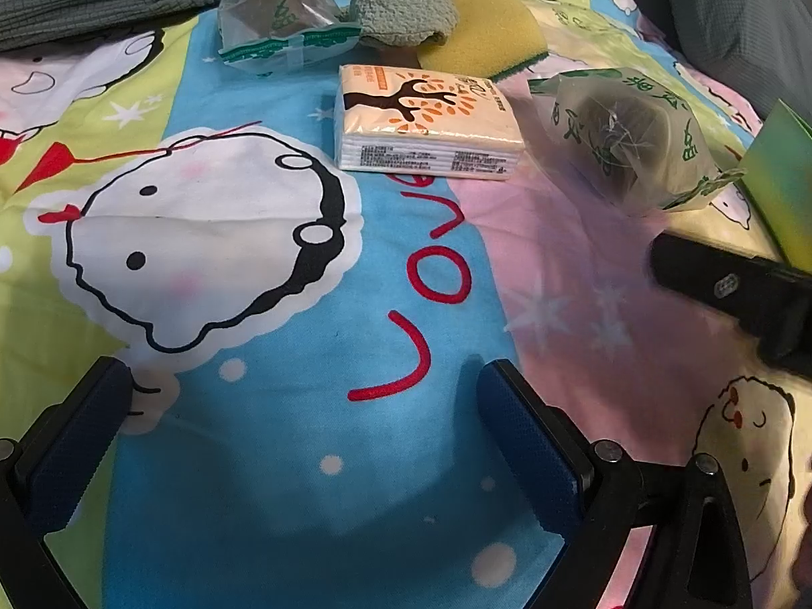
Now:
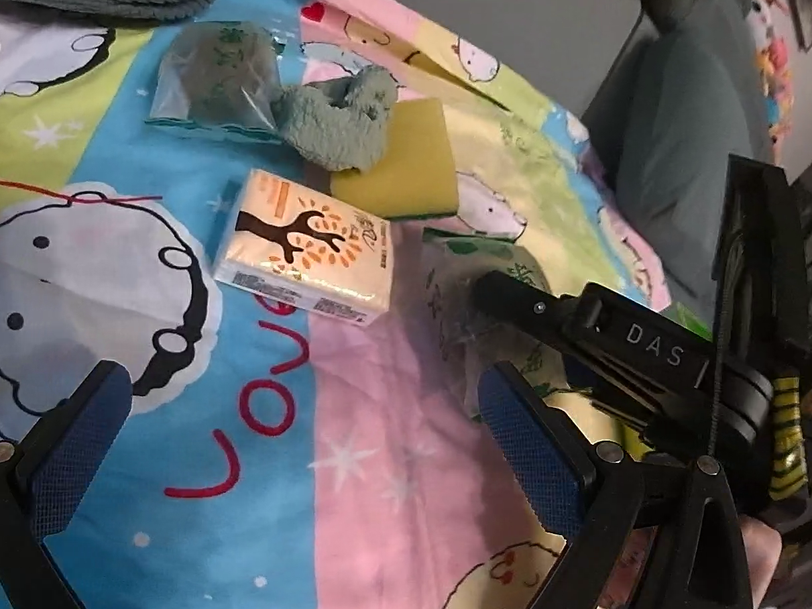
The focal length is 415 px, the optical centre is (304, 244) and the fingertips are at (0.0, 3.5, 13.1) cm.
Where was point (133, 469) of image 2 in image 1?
[304, 379]
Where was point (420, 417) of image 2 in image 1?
[601, 253]
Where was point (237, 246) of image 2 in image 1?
[354, 119]
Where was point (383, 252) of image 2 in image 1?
[497, 99]
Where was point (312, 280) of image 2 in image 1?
[439, 132]
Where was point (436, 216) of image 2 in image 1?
[534, 60]
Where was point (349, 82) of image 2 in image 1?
out of view
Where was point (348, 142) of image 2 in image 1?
[421, 12]
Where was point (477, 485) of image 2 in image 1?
[682, 313]
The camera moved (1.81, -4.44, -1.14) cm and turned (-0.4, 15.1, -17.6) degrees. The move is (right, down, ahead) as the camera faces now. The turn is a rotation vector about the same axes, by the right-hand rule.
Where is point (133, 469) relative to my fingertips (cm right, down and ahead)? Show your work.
In image 1: (304, 379)
Lens distortion: too large to triangulate
Estimated depth ≈ 11.2 cm
Right of the camera ≈ -5.6 cm
Down from the camera ≈ 7.3 cm
Offset = (right, down, depth) - fingertips = (-5.6, 7.3, 11.2) - (0.0, 3.5, 13.1) = (-5.6, 3.8, -1.9) cm
Would the fingertips close on that exact spot? no
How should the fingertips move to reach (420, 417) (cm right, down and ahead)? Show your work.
In image 1: (601, 253)
Lens distortion: significant, but it mostly cancels in the depth
Without the rotation = (601, 253) rotated by (0.4, -15.1, 17.6) degrees = (447, 312)
Shift in y = 312 - 417 = -105 px
Pixels from centre = 312 - 244 = 68 px
Depth = (focal length × move down - pixels from centre × move ahead) / shift = (415 × (-4.44) - 68 × (-1.14)) / (-105) = (-1842.6 - (-77.52)) / (-105) = -1765.08 / (-105) = 16.8 cm
Right of the camera ≈ 5.2 cm
Down from the camera ≈ 7.7 cm
Offset = (right, down, depth) - fingertips = (5.2, 7.7, 16.8) - (0.0, 3.5, 13.1) = (5.2, 4.2, 3.7) cm
Would the fingertips close on that exact spot? no
